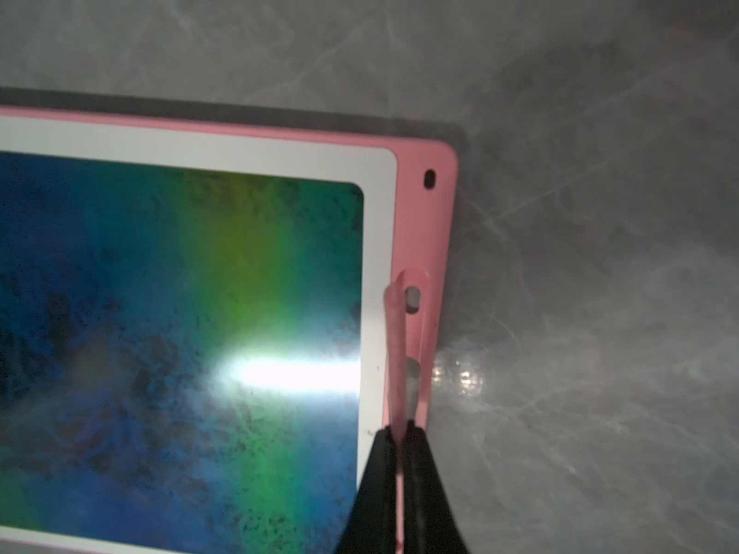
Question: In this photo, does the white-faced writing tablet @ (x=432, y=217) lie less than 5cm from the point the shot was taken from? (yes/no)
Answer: no

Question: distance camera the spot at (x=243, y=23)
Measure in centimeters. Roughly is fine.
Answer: roughly 8cm

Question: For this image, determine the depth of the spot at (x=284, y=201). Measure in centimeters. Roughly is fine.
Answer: roughly 9cm

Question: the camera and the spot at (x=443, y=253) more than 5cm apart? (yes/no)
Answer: yes

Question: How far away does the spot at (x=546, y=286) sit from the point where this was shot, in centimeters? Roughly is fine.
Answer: roughly 9cm

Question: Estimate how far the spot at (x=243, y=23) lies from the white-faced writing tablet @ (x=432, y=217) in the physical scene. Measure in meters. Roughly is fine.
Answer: roughly 0.07m

